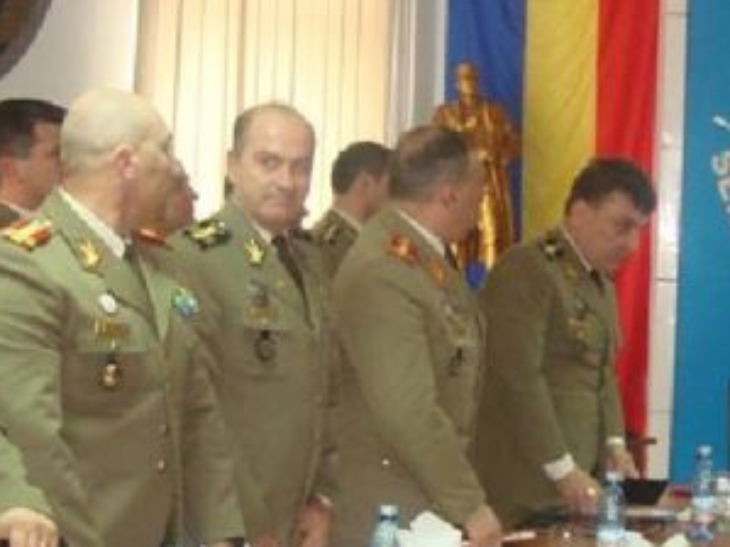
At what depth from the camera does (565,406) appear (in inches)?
223

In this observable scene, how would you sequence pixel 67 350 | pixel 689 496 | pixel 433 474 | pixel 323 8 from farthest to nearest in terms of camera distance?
pixel 323 8
pixel 689 496
pixel 433 474
pixel 67 350

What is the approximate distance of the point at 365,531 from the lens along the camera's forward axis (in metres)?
4.84

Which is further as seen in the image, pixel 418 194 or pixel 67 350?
pixel 418 194

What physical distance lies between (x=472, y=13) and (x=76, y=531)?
15.1 feet

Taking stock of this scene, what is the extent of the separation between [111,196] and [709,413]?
13.8ft

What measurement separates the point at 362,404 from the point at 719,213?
10.3 feet

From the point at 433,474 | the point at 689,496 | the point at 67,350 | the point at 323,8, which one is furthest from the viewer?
the point at 323,8

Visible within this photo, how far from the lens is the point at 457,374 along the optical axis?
4.89 m

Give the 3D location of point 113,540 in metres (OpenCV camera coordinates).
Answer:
(-0.43, 0.46, 3.98)

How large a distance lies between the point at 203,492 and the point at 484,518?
2.32 feet

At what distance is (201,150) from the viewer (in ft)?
22.1

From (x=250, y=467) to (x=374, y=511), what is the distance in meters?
0.41

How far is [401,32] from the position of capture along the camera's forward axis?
7919 millimetres

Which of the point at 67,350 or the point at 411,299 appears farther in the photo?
the point at 411,299

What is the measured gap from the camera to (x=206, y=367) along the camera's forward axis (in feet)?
13.9

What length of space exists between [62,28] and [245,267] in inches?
77.2

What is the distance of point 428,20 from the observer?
808cm

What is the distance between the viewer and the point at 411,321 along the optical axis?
467 cm

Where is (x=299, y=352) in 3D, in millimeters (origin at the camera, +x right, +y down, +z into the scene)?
(-130, 158, 4556)

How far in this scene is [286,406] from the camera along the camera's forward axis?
14.9 feet

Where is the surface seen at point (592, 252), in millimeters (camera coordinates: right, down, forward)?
(553, -51, 5522)

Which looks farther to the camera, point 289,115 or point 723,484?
point 723,484
